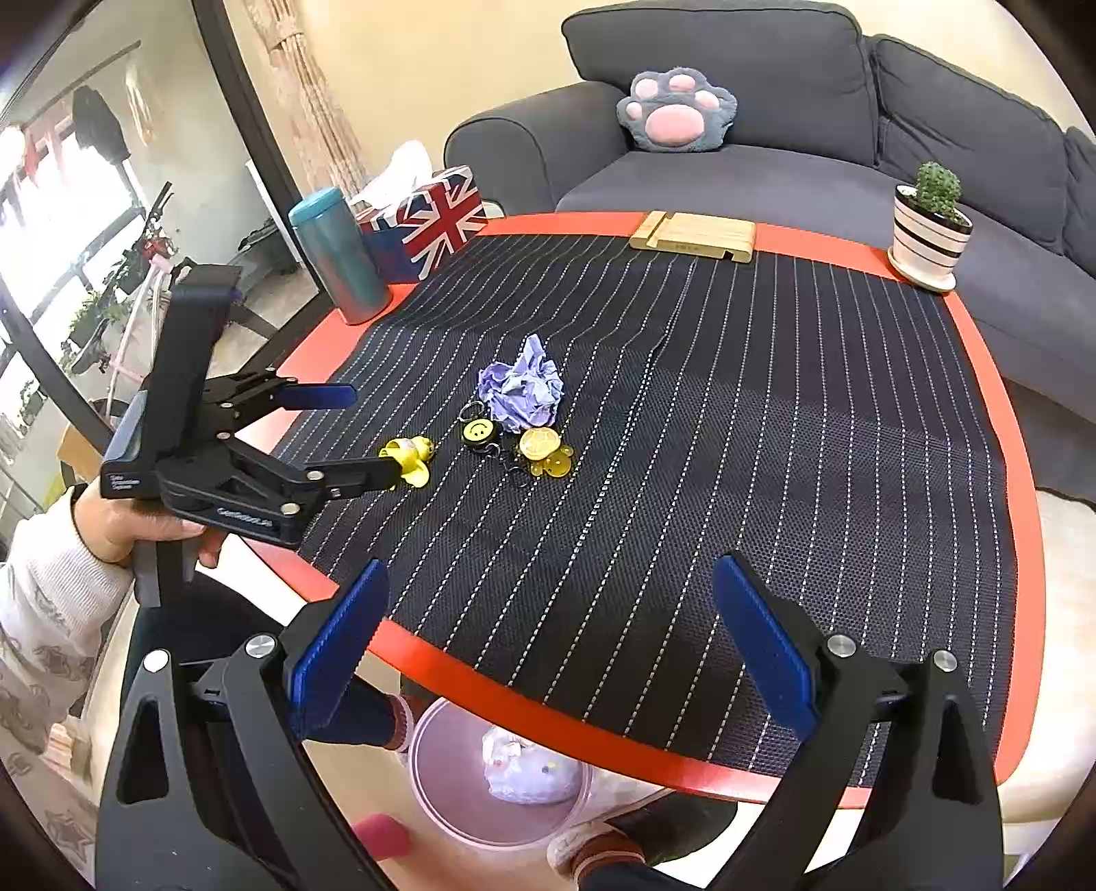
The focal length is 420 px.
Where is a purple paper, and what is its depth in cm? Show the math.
Location: (522, 394)
Opposite edges: (490, 413), (556, 368)
Span in pixels = √((556 − 490)² + (413 − 368)²) = 80 px
Real span ≈ 5.1 cm
Depth = focal length × real span ÷ span in pixels = 420 × 5.1 ÷ 80 = 26.8 cm
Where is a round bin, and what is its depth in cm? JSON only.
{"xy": [446, 747], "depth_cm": 43.4}
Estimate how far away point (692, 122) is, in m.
0.683
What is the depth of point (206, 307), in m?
0.124
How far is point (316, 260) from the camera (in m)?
0.376
